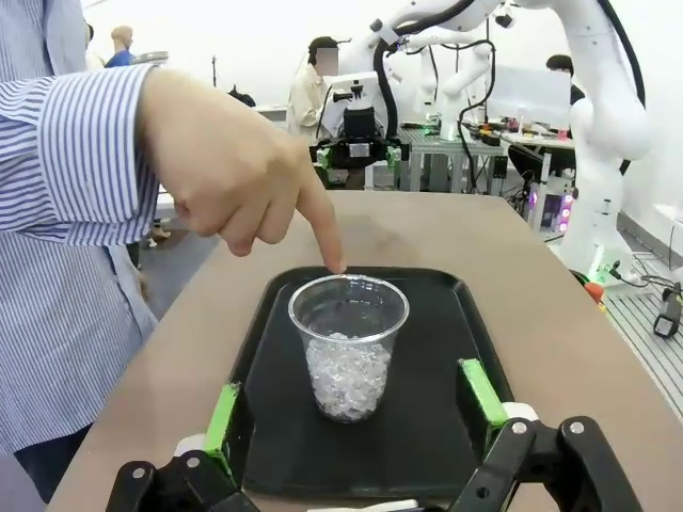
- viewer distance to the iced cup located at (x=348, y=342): 26.5 cm
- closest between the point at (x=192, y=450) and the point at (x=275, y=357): the point at (x=192, y=450)
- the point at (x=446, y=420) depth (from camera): 32.6 cm
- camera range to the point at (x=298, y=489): 25.9 cm
